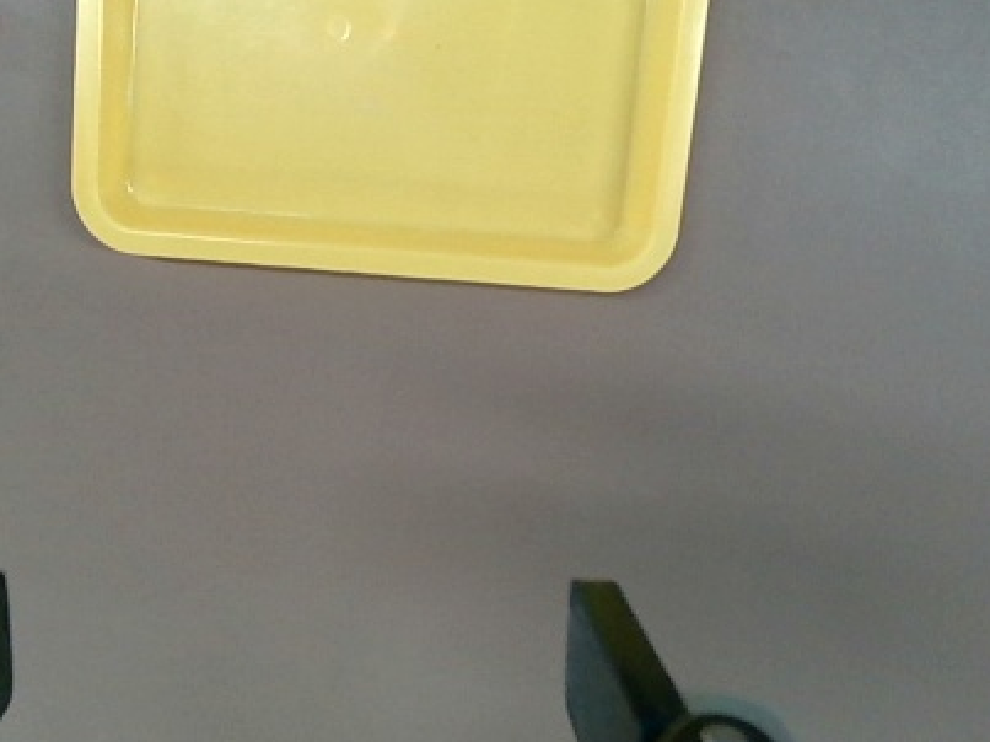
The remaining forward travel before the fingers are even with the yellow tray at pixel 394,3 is 38.8 centimetres.
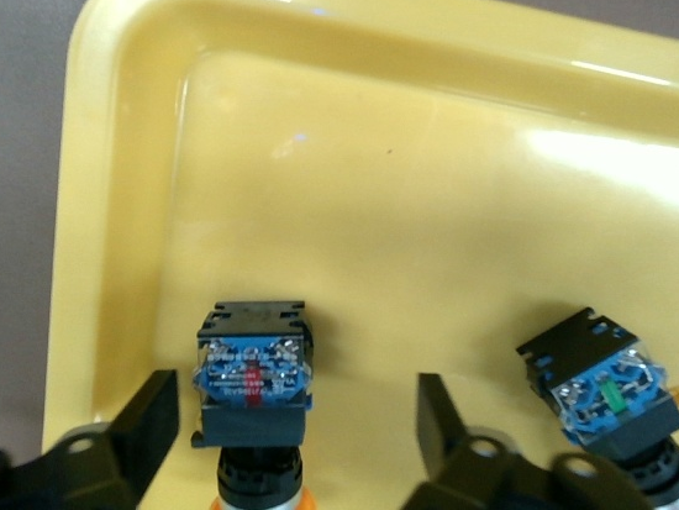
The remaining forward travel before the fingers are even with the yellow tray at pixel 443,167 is 1.4 centimetres.
